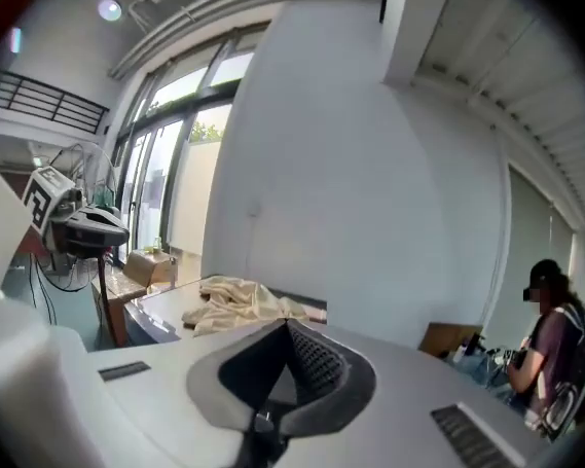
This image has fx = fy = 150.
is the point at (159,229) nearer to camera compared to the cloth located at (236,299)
Nope.
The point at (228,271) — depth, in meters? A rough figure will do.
About 1.02 m.
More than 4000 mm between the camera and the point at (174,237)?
Nope.
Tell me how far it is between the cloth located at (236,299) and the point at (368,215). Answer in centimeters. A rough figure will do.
About 79 cm.
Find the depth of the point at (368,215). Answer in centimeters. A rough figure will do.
About 83 cm.
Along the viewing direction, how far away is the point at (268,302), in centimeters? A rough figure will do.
About 45 cm.
